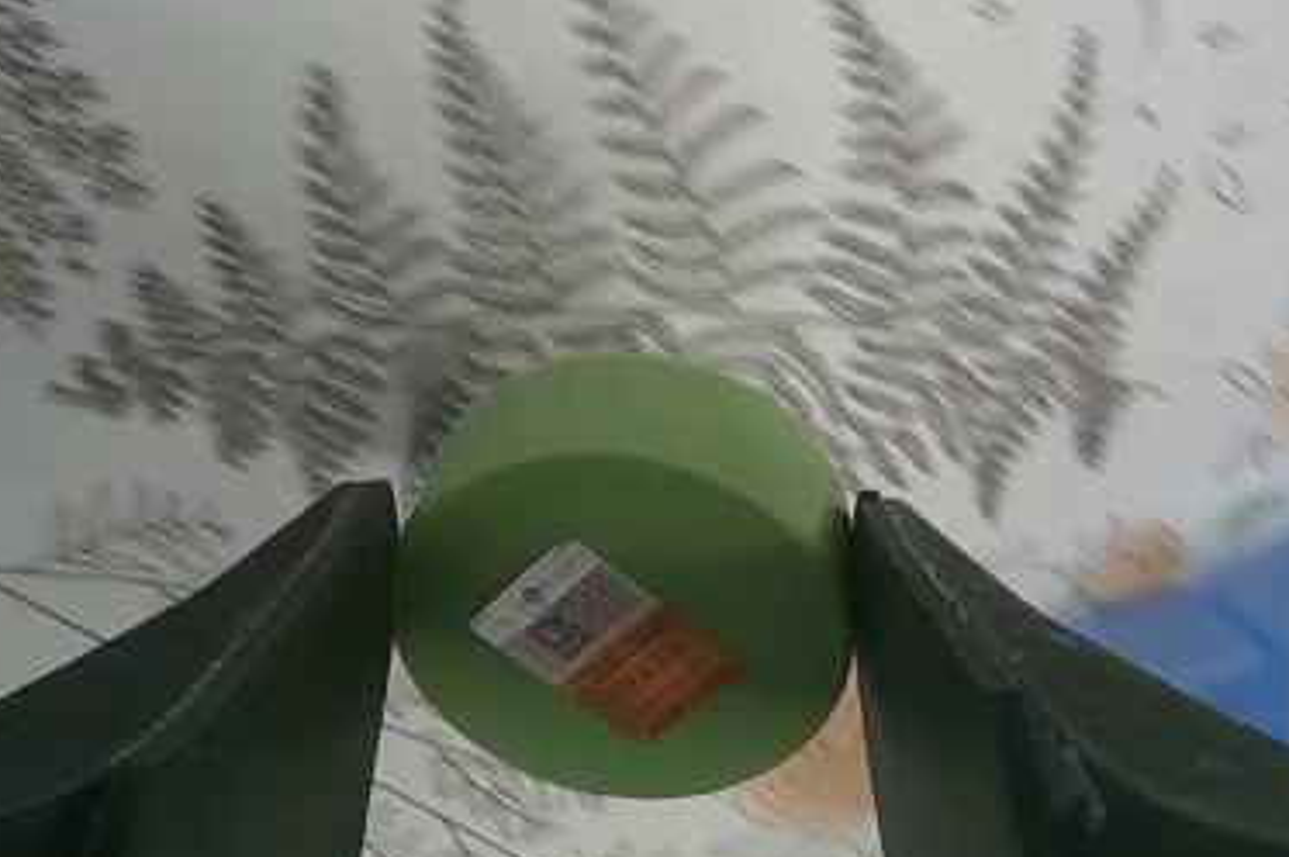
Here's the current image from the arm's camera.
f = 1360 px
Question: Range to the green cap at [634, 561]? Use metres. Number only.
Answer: 0.135

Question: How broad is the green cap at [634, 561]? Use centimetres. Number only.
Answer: 4.6

